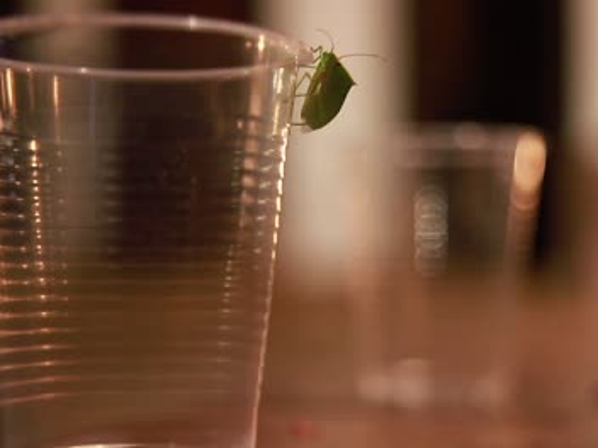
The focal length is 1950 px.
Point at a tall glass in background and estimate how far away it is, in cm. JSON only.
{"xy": [447, 265], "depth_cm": 73.8}
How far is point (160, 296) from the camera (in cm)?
53.6
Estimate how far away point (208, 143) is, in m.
0.534
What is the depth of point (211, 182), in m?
0.532
